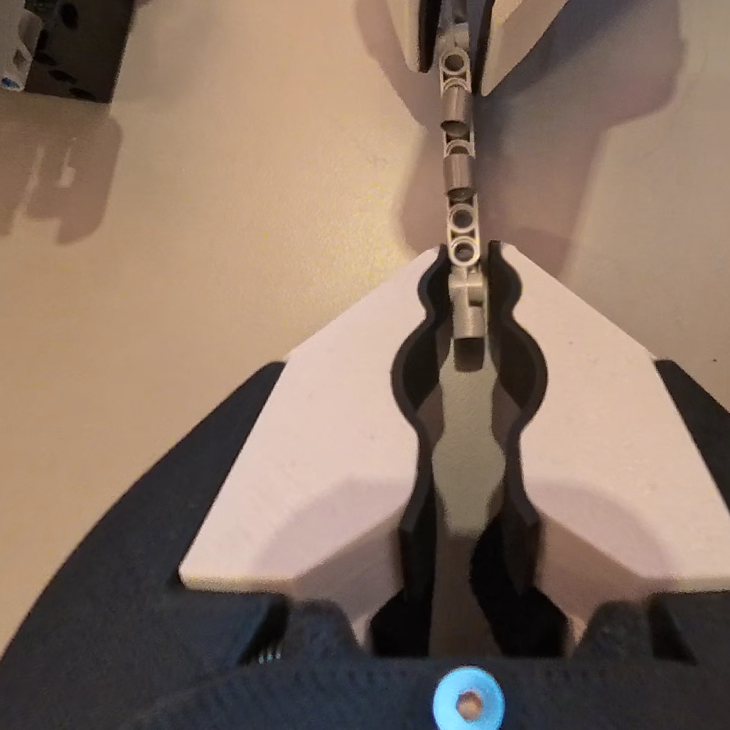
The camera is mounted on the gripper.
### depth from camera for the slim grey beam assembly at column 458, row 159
I'd say 0.125 m.

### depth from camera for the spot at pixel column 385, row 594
I'd say 0.076 m.

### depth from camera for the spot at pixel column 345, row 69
I'd say 0.161 m.

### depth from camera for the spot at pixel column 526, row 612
I'd say 0.142 m.

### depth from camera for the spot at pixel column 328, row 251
I'd say 0.157 m.

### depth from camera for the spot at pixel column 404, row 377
I'd say 0.094 m.

